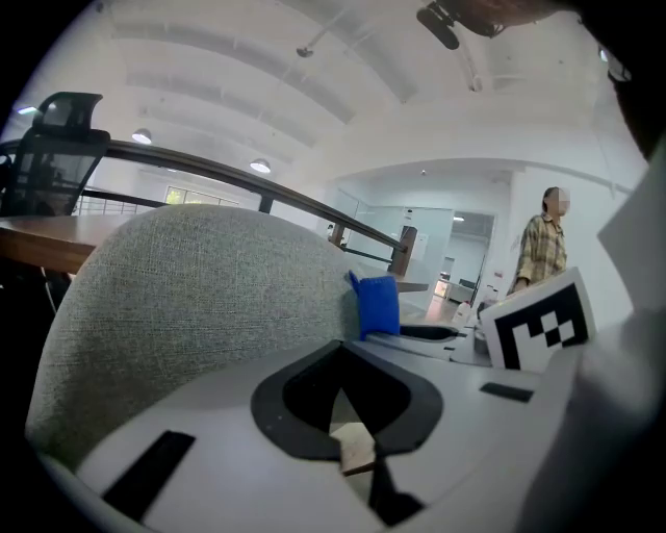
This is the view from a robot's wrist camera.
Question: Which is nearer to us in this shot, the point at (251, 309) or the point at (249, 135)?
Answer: The point at (251, 309)

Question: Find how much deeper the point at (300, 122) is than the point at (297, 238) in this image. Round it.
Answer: 280 centimeters

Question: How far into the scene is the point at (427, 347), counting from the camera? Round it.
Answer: 11 centimeters

